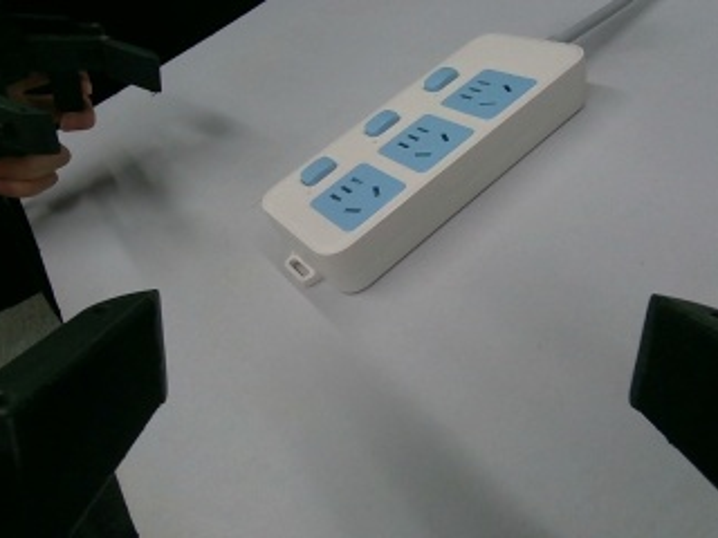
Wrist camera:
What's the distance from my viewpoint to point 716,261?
17.4 centimetres
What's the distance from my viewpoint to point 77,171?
42.7 centimetres
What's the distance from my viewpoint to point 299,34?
45.3 centimetres
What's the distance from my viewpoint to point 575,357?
16.9 centimetres
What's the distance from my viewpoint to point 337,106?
34.0 centimetres
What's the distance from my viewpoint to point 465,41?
33.7 centimetres
